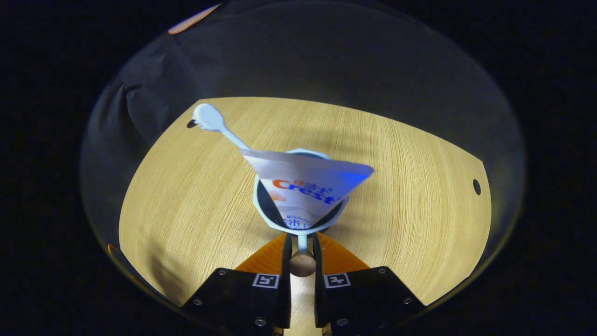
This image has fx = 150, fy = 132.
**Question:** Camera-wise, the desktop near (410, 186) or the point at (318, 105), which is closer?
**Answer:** Closer: the desktop near (410, 186)

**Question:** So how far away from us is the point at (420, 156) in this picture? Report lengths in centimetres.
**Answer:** I'd say 25.1 centimetres.

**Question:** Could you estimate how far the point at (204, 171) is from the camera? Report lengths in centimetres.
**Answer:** I'd estimate 25.0 centimetres.

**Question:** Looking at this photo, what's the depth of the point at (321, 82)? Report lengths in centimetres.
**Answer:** Maybe 27.9 centimetres.

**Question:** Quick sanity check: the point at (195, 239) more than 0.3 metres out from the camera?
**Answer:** No.

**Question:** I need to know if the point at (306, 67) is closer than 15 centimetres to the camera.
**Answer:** No.

